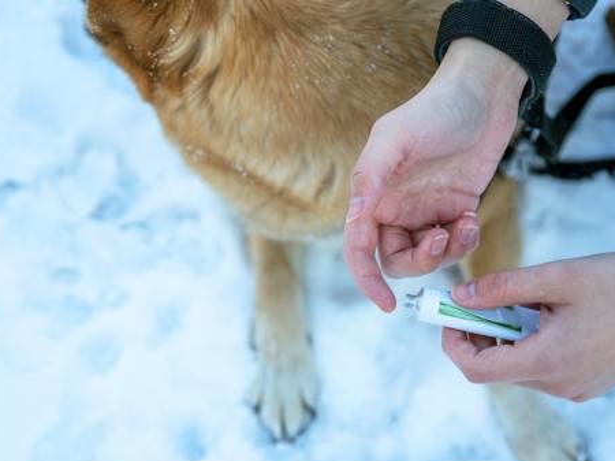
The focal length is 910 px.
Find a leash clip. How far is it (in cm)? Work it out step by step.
Pixel: (525, 155)
Edges: (515, 178), (536, 127)
Apparent size = √((536 - 515)² + (178 - 127)²) = 55 px
True size ≈ 4.6 cm
Depth = focal length · true size / apparent size = 910 · 4.6 / 55 = 76.1 cm
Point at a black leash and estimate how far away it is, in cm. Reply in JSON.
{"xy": [559, 127], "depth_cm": 73.8}
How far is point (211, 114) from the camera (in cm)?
62.1
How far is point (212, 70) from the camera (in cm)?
59.2
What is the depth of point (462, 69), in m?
0.554
